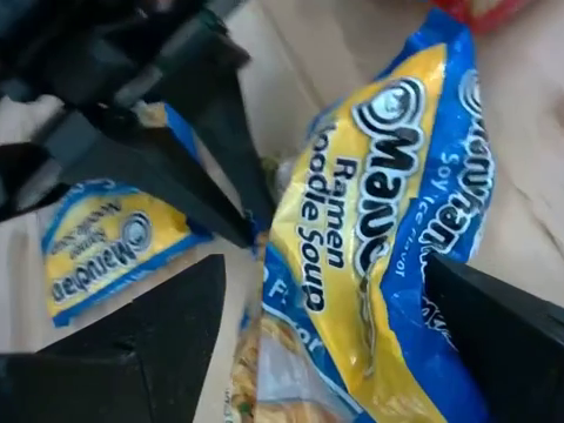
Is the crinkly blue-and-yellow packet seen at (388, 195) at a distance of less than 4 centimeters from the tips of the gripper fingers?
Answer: yep
